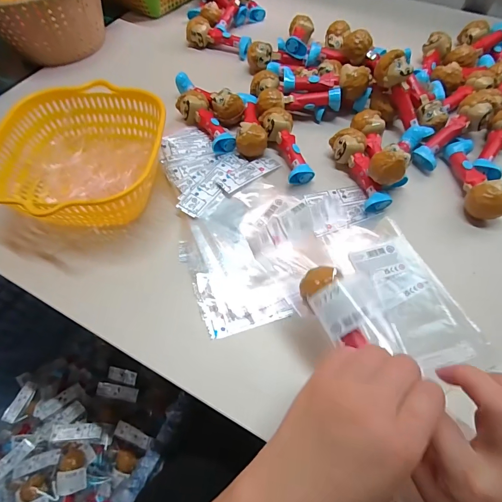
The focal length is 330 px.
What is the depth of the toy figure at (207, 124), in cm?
47.5
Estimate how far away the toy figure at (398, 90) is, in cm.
45.7
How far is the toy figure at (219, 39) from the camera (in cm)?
60.6
